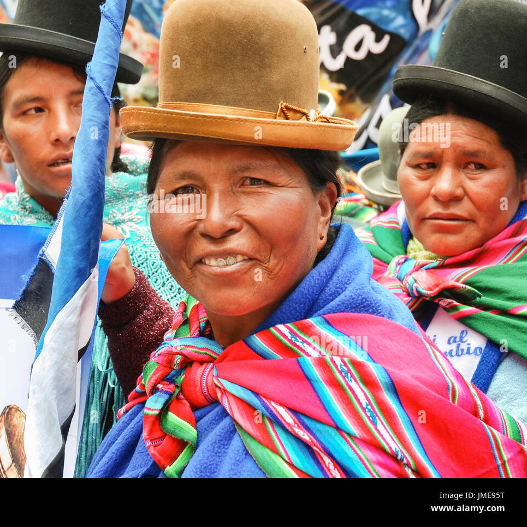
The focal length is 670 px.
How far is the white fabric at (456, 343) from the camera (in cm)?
223.4
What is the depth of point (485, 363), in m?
2.119
